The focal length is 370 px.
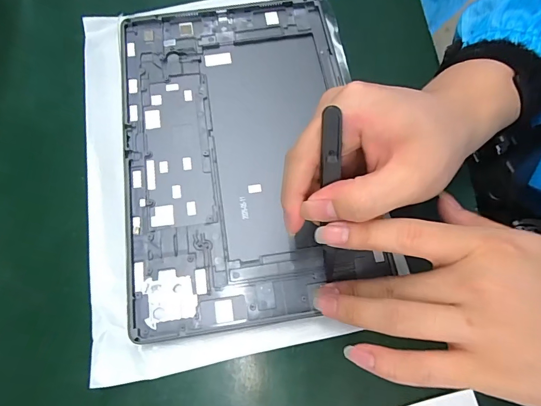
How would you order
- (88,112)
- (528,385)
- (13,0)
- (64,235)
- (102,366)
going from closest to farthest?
(528,385) → (102,366) → (64,235) → (88,112) → (13,0)

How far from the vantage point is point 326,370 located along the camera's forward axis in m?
0.22

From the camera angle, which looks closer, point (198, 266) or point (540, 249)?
point (540, 249)

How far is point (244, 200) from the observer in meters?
0.26

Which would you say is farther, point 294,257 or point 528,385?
point 294,257

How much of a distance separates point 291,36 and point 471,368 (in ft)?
0.87

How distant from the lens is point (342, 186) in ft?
0.61

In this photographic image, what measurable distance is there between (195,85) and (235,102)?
0.116ft

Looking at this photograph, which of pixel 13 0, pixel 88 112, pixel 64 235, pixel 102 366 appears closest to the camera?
pixel 102 366

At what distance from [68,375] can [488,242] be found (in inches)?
9.57

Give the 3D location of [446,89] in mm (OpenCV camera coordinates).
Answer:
(105, -68, 222)

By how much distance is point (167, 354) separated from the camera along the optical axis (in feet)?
0.72

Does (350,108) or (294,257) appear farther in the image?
(294,257)

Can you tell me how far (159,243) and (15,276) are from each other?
0.324 ft

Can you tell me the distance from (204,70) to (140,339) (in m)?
0.20

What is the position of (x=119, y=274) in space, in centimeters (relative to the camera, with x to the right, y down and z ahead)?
(-9.7, 4.6, 23.4)

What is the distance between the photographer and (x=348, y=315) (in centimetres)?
19.8

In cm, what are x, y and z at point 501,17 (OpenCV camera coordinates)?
(15.6, -12.5, 25.3)

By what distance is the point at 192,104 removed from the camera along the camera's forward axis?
0.28 m

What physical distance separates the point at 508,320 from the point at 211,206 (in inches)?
6.94

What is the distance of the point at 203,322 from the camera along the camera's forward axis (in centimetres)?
22.5

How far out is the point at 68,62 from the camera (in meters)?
0.31

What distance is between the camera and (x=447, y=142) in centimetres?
18.9
